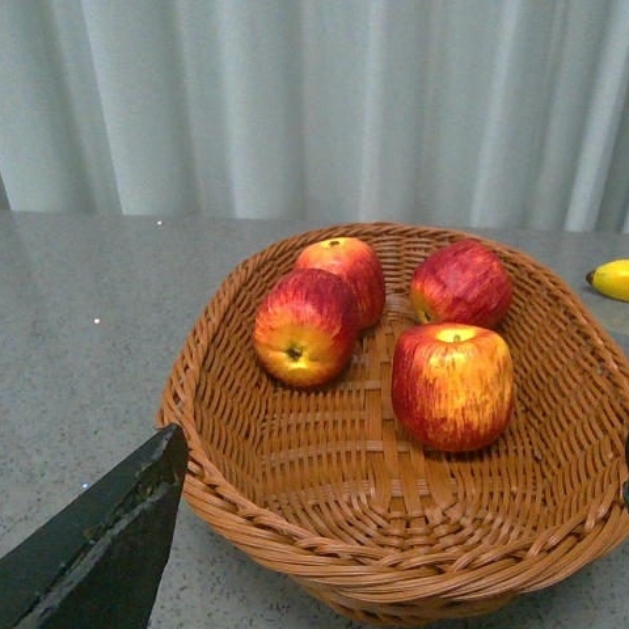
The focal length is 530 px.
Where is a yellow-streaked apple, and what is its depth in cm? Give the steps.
Position in the image: (305, 328)
Opposite edges: (305, 269), (305, 385)
Apparent size = 385 - 269 = 116 px
Real size ≈ 7.4 cm
Depth = focal length · real size / apparent size = 530 · 7.4 / 116 = 33.8 cm
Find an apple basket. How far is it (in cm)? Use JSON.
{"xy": [399, 531], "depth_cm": 24.7}
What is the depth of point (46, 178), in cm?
66.9
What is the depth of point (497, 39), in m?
0.57
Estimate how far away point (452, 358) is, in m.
0.26
